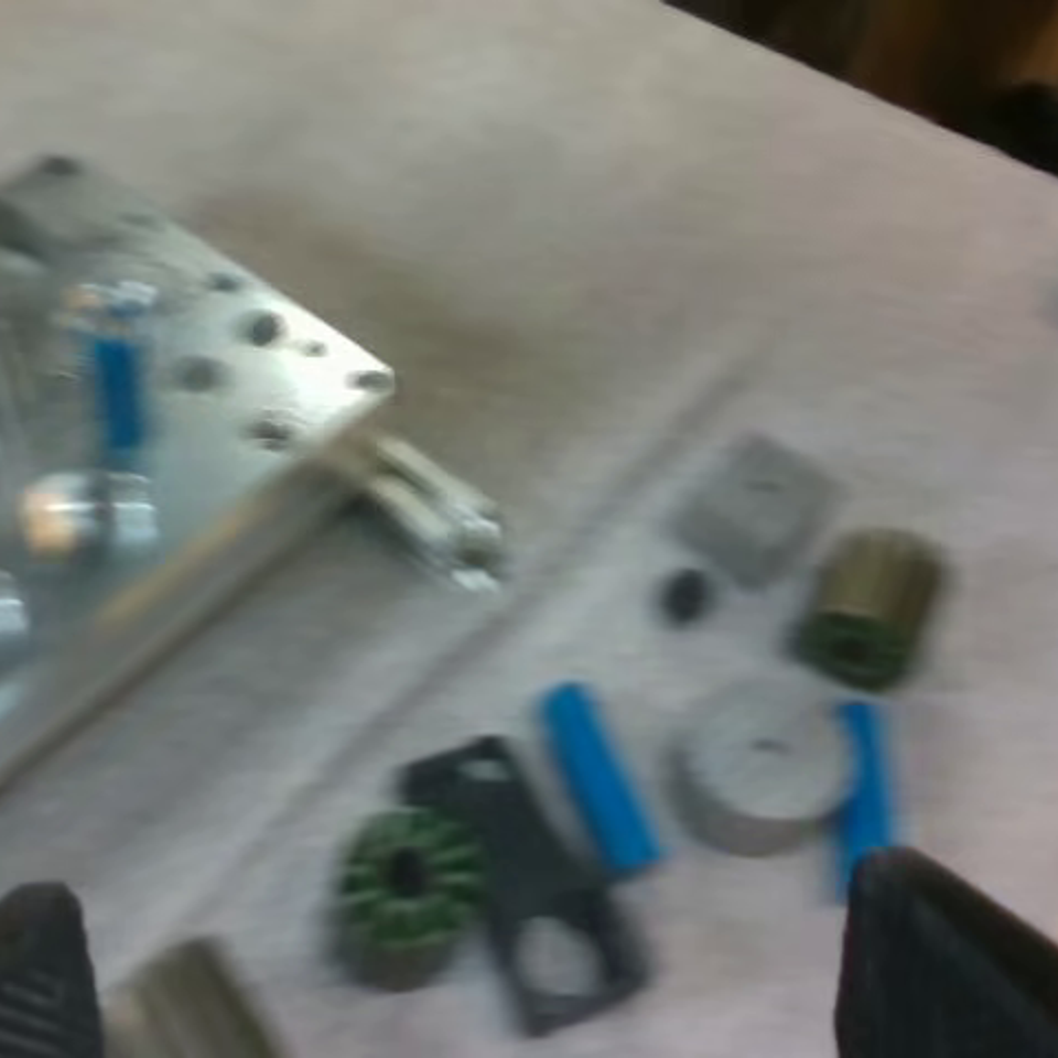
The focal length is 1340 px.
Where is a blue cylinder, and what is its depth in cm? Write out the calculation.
Pixel: (600, 783)
Endpoints: (555, 688), (639, 870)
Apparent size = sqrt((639 - 555)**2 + (870 - 688)**2) = 200 px
Actual size ~ 6.3 cm
Distance from the camera = focal length * actual size / apparent size = 1340 * 6.3 / 200 = 42.2 cm
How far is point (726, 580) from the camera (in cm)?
46.4
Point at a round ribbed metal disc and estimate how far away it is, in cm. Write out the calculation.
Pixel: (761, 754)
Endpoints: (680, 799), (844, 734)
Apparent size = sqrt((844 - 680)**2 + (799 - 734)**2) = 176 px
Actual size ~ 5.2 cm
Distance from the camera = focal length * actual size / apparent size = 1340 * 5.2 / 176 = 39.6 cm
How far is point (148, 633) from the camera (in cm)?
40.9
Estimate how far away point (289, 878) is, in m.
0.40
